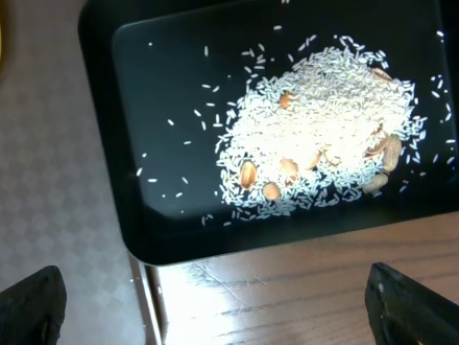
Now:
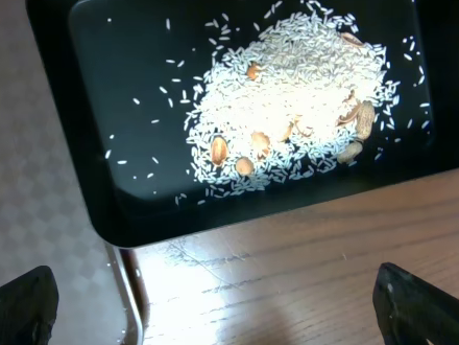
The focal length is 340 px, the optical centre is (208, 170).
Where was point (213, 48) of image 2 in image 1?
[248, 76]
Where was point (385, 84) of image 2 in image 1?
[412, 119]
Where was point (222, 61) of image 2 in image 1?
[256, 88]
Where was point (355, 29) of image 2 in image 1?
[385, 65]
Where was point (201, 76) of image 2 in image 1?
[235, 102]
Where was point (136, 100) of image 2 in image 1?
[170, 121]
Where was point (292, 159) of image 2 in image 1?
[318, 187]
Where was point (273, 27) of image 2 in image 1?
[307, 59]
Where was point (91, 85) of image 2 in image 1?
[128, 104]
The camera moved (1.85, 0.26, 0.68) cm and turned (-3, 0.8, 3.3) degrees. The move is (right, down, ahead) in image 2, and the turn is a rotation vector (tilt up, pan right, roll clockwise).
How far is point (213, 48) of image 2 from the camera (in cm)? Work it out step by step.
In image 1: (248, 76)
Lens distortion: small
Corrected for the turn = (248, 76) rotated by (3, -0.8, -3.3) degrees = (238, 55)
Shift in x = 238 - 213 = 25 px
Pixels from centre = 238 - 208 = 30 px
Depth = (focal length × move right - pixels from centre × move ahead) / shift = (340 × 1.85 - 30 × 0.68) / 25 = (629 - 20.4) / 25 = 608.6 / 25 = 24.3 cm
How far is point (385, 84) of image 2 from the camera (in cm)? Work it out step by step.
In image 1: (412, 119)
Lens distortion: small
Corrected for the turn = (412, 119) rotated by (3, -0.8, -3.3) degrees = (404, 90)
Shift in x = 404 - 385 = 19 px
Pixels from centre = 404 - 208 = 196 px
Depth = (focal length × move right - pixels from centre × move ahead) / shift = (340 × 1.85 - 196 × 0.68) / 19 = (629 - 133.28) / 19 = 495.72 / 19 = 26.1 cm
